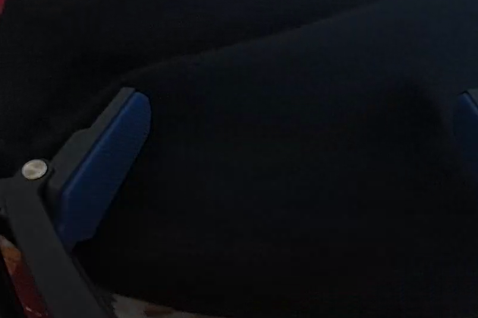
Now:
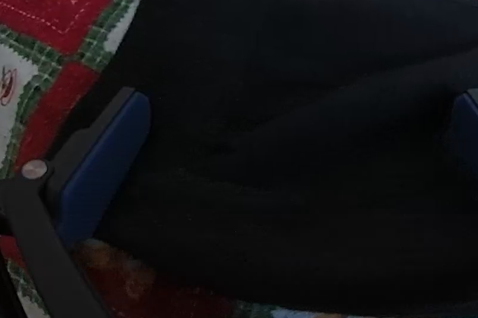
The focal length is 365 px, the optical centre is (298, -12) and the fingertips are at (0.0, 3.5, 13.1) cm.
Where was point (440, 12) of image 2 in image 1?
out of view
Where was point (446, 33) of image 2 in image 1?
[276, 9]
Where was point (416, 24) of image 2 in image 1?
[239, 2]
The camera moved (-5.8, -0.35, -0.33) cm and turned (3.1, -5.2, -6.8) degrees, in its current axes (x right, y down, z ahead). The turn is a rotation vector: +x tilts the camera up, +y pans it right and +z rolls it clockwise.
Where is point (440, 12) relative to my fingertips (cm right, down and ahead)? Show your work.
Match in image 1: out of view, so can't triangulate
Depth ≈ 14.9 cm
Right of the camera ≈ 6.2 cm
Down from the camera ≈ 1.0 cm
From the fingertips = (right, down, depth) - fingertips = (6.2, 1.0, 14.9) - (0.0, 3.5, 13.1) = (6.2, -2.5, 1.8) cm
Between the fingers? no
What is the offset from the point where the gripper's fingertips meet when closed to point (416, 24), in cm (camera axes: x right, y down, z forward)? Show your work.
Match in image 1: (239, 2)
Lens distortion: small
Corrected for the turn = (239, 2) rotated by (-3.1, 5.2, 6.8) degrees = (270, 16)
Parallax in x = 270 - 416 = -146 px
Pixels from centre = 270 - 298 = -28 px
Depth = (focal length × move right - pixels from centre × move ahead) / parallax = (365 × (-5.8) - (-28) × (-0.33)) / (-146) = (-2117 - 9.24) / (-146) = -2126.24 / (-146) = 14.6 cm
Right of the camera ≈ 4.9 cm
Down from the camera ≈ 1.5 cm
From the fingertips = (right, down, depth) - fingertips = (4.9, 1.5, 14.6) - (0.0, 3.5, 13.1) = (4.9, -2.0, 1.5) cm
Between the fingers? no
